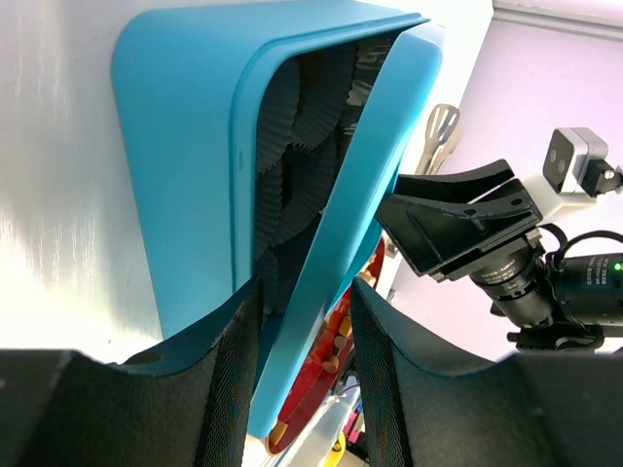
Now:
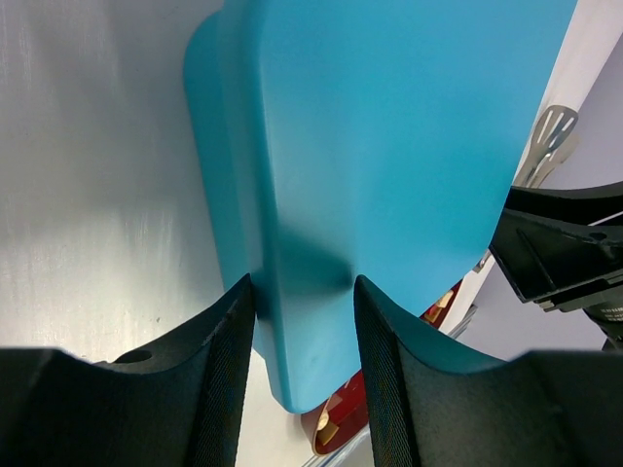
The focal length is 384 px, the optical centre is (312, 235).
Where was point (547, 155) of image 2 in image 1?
[439, 147]
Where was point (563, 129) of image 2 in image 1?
[449, 124]
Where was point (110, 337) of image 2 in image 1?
hidden
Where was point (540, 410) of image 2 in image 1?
on the gripper
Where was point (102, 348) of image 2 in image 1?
hidden
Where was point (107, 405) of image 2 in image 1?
on the gripper
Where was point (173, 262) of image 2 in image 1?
[121, 281]
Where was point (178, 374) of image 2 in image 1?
on the gripper
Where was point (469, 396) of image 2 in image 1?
on the gripper
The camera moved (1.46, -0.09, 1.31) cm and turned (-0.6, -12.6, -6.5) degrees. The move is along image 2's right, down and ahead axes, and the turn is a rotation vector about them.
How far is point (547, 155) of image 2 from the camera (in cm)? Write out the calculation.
Match in image 1: (439, 147)
Lens distortion: small
With the camera's turn undone = (439, 147) rotated by (0.6, 12.6, 6.5) degrees = (553, 155)
Shift in x = 553 − 547 = 6 px, too small to triangulate
Estimated depth ≈ 58.9 cm
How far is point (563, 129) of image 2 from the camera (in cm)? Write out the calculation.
Match in image 1: (449, 124)
Lens distortion: small
With the camera's turn undone = (449, 124) rotated by (0.6, 12.6, 6.5) degrees = (569, 130)
Shift in x = 569 − 563 = 6 px, too small to triangulate
Estimated depth ≈ 56.9 cm
